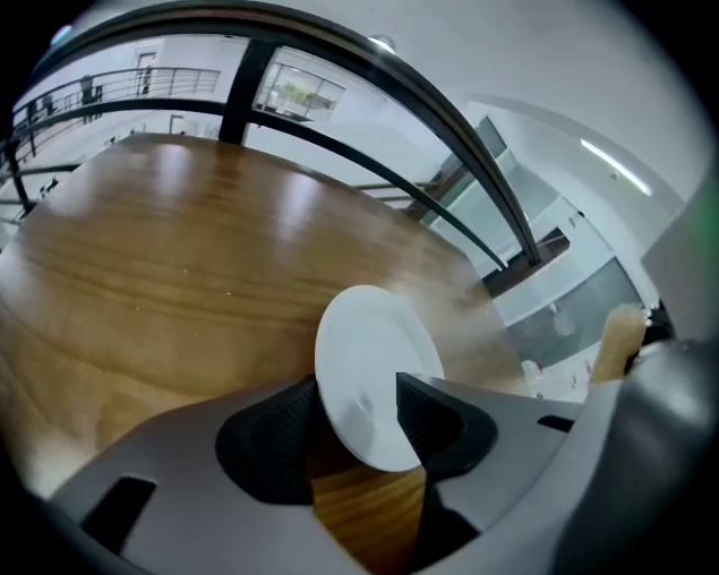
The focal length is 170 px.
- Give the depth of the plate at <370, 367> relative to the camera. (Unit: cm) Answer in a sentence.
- It's about 12 centimetres away.
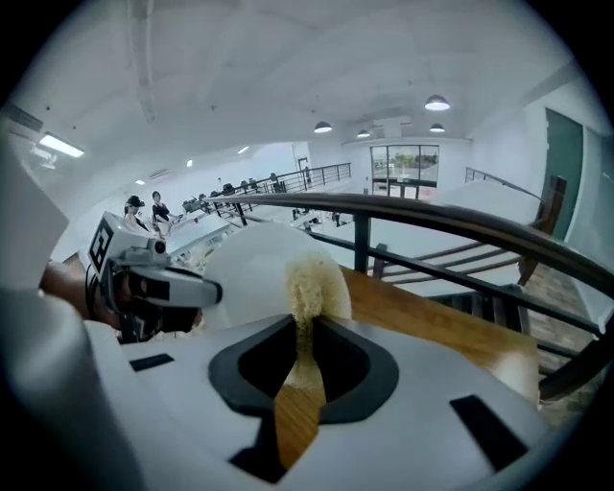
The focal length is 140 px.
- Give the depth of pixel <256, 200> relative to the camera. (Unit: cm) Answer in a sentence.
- It's about 107 centimetres away.
